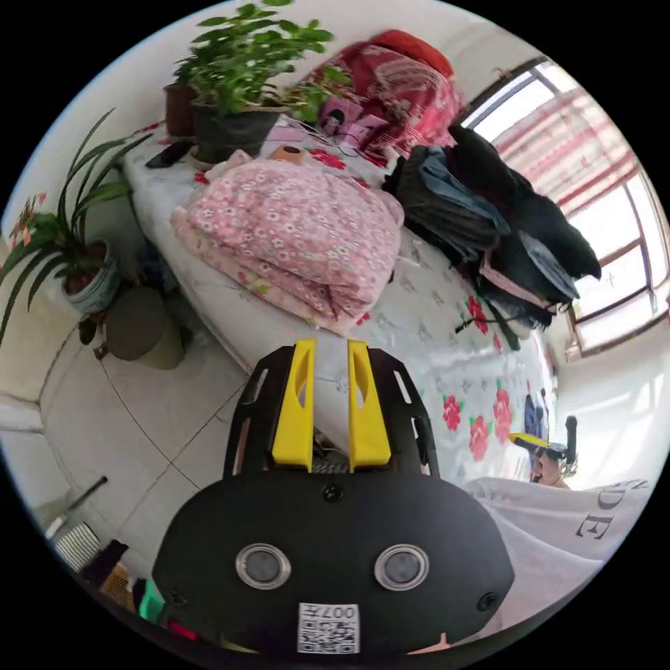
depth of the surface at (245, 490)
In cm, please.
4.4 cm

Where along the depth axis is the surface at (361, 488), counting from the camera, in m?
0.047 m

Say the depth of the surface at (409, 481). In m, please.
0.048 m

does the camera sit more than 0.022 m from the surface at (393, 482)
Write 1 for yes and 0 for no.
1

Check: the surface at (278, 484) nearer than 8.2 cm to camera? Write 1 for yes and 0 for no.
1

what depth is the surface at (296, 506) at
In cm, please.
4.2 cm

